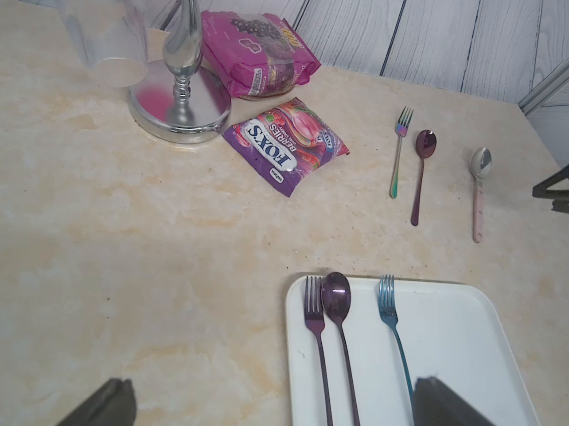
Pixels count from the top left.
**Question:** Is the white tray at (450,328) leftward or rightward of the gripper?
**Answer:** right

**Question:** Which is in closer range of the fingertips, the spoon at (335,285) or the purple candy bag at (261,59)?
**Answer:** the spoon

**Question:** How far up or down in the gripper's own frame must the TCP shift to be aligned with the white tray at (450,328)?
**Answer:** down by 0.208 m

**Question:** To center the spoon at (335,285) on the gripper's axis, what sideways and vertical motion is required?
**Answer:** right by 0.086 m and down by 0.136 m

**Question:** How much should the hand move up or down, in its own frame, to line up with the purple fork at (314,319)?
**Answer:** down by 0.160 m

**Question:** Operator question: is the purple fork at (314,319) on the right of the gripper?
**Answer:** yes

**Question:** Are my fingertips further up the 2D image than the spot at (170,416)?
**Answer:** yes

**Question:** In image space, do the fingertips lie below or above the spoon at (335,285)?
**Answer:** below

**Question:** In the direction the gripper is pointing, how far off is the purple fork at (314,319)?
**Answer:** 0.181 m

